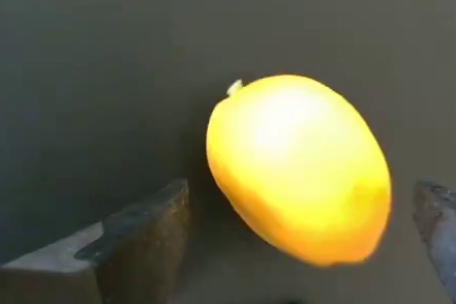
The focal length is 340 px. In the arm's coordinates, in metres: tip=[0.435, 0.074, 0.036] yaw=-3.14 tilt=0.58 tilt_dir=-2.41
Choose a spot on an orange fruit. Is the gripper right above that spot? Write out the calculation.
Orange fruit: at (298, 168)
Going straight down, the gripper lands at: (304, 194)
Gap right in the picture ≈ -0.007 m
Gap up in the picture ≈ 0.009 m
Picture right, in the arm's axes = (cos(yaw), sin(yaw)) = (cos(-3.14), sin(-3.14)) = (-1.000, -0.002)
Picture up, in the arm's axes = (-sin(yaw), cos(yaw)) = (0.002, -1.000)
Move = gap right · picture right + gap up · picture up = -0.007 · (-1.000, -0.002) + 0.009 · (0.002, -1.000) = (0.007, -0.009) m
Target = tip + move = (0.435, 0.074) + (0.007, -0.009) = (0.442, 0.065) m
Length of the move = √(0.007² + (-0.009)²) = 0.011 m
Lined up (within 0.02 m)? 0.011 < 0.02, so yes
